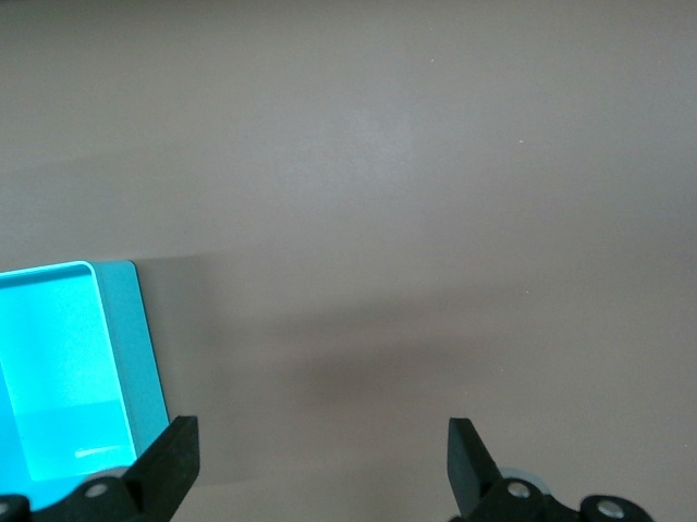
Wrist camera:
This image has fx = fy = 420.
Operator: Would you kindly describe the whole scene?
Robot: The view is of a smooth, greyish surface with soft shadows and a few tiny light specks. An open, bright blue container is partly in view on the left, and two gripper fingers reach in from the bottom. The rest of the surface is bare.
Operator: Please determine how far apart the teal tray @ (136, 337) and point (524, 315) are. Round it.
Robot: My estimate is 0.51 metres.
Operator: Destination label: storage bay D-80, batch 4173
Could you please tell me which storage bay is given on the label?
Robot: The storage bay is D-80.
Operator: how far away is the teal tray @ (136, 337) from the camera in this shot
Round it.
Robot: Maybe 0.55 metres.
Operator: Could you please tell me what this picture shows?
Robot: It shows an open container at the left edge of a plain, mostly empty surface, with two dark gripper fingers at the bottom.
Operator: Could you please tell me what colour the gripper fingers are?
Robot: The gripper fingers are black.
